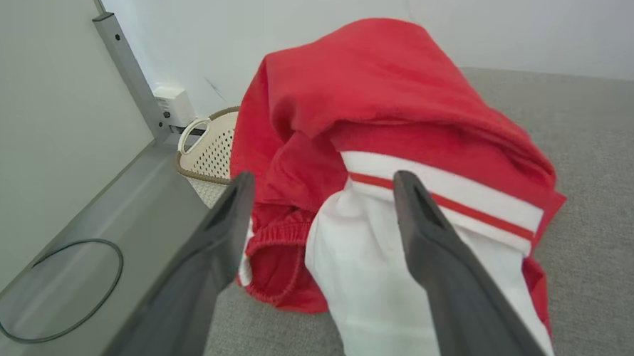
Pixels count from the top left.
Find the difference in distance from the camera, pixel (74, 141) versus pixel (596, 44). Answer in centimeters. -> Around 19.4 centimetres
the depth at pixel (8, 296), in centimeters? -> Around 62.6 centimetres
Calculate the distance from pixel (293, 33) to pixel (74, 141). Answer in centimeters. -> Around 45.1 centimetres
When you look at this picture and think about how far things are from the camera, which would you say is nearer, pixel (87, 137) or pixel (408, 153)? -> Pixel (408, 153)
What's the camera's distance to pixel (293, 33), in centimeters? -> Around 58.2 centimetres
